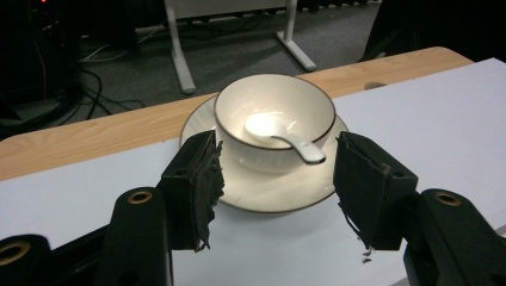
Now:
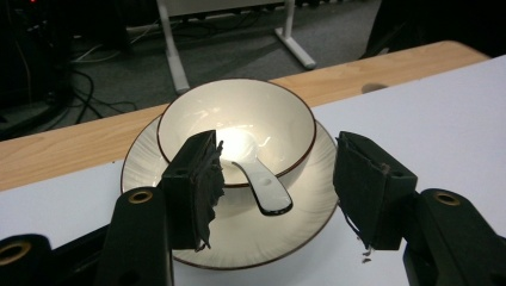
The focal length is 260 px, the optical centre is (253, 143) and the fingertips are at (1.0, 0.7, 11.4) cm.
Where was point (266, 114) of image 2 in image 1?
[292, 103]
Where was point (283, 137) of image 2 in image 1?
[306, 121]
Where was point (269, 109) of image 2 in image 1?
[294, 98]
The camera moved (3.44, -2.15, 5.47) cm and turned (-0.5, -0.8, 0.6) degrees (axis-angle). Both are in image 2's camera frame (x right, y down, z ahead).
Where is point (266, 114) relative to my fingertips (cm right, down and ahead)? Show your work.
Same point in image 1: (292, 103)
Lens distortion: small
With the camera's turn undone = (292, 103) rotated by (0.5, 0.8, -0.6) degrees = (295, 100)
Parallax in x = 295 - 266 = 29 px
Pixels from centre = 295 - 253 = 42 px
Depth = (focal length * move right - pixels from centre * move ahead) / parallax = (260 * 3.44 - 42 * 5.47) / 29 = (894.4 - 229.74) / 29 = 664.66 / 29 = 22.9 cm
Right of the camera = (x - centre x) * depth / focal length = (266 - 253) * 22.9 / 260 = 1.1 cm
Down from the camera = (y - centre y) * depth / focal length = (114 - 143) * 22.9 / 260 = -2.6 cm
Offset = (right, down, depth) - fingertips = (1.1, -2.6, 22.9) - (1.0, 0.7, 11.4) = (0.1, -3.3, 11.5) cm
Is that point where the fingertips would close? no
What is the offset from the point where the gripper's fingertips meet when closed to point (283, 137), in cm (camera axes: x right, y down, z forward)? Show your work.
Same point in image 1: (306, 121)
Lens distortion: small
With the camera's turn undone = (306, 121) rotated by (0.5, 0.8, -0.6) degrees = (310, 118)
Parallax in x = 310 - 283 = 27 px
Pixels from centre = 310 - 253 = 57 px
Depth = (focal length * move right - pixels from centre * move ahead) / parallax = (260 * 3.44 - 57 * 5.47) / 27 = (894.4 - 311.79) / 27 = 582.61 / 27 = 21.6 cm
Right of the camera = (x - centre x) * depth / focal length = (283 - 253) * 21.6 / 260 = 2.5 cm
Down from the camera = (y - centre y) * depth / focal length = (137 - 143) * 21.6 / 260 = -0.5 cm
Offset = (right, down, depth) - fingertips = (2.5, -0.5, 21.6) - (1.0, 0.7, 11.4) = (1.5, -1.2, 10.2) cm
Is that point where the fingertips would close? no
